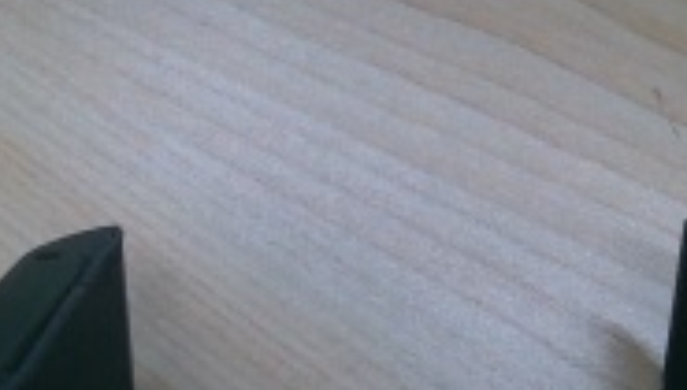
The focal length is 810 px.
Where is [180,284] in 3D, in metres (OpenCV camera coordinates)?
(-0.023, 0.012, 0.111)

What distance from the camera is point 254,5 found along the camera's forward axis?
0.456ft

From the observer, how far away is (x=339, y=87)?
5.10 inches

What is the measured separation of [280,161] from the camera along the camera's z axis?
122mm

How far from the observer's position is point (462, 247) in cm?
11.5

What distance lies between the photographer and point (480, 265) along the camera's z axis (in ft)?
0.371

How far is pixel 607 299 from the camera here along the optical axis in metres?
0.111

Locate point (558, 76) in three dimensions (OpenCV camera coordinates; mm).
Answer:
(35, -19, 131)

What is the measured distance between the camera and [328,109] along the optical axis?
5.01 inches

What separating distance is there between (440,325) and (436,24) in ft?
0.178

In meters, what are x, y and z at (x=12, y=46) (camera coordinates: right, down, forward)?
(-0.055, -0.025, 0.134)

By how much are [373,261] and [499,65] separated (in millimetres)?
42

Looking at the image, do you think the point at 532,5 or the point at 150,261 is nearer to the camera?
the point at 150,261

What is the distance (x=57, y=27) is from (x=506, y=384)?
0.093 m

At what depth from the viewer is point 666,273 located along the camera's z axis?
0.113 metres

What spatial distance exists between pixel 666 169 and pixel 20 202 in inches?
3.80

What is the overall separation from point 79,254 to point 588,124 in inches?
3.14

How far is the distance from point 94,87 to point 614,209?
3.26 inches

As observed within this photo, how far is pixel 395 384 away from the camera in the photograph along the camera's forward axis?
0.342 ft

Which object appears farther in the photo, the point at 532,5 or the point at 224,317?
the point at 532,5
